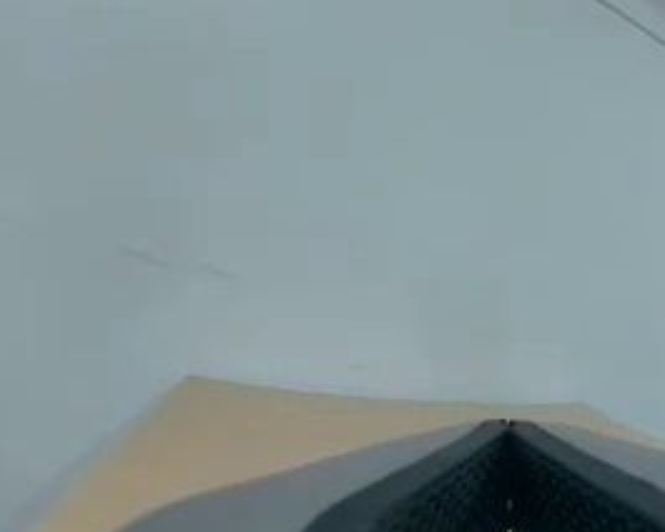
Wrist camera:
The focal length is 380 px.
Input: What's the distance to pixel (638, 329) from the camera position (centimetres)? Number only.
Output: 95.5
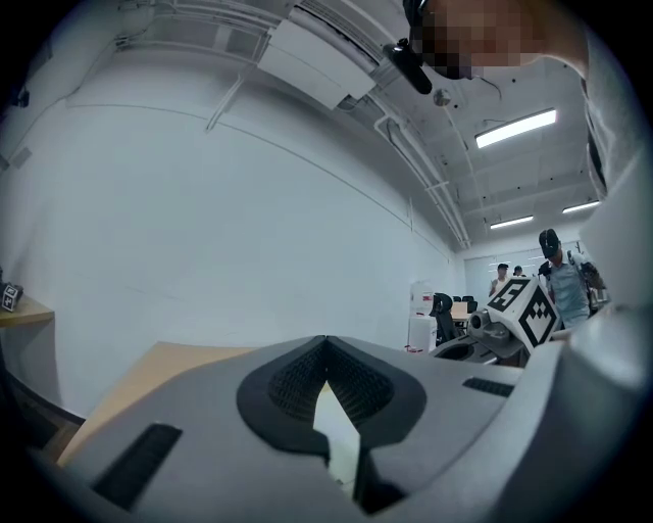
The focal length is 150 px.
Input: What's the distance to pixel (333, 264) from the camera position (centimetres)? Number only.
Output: 120.4
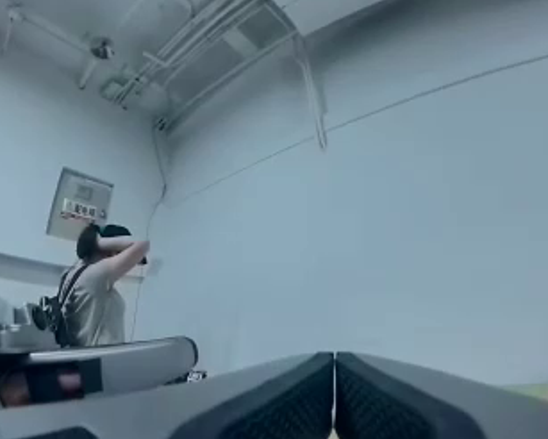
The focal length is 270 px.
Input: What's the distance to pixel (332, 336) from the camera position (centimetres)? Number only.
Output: 121.9
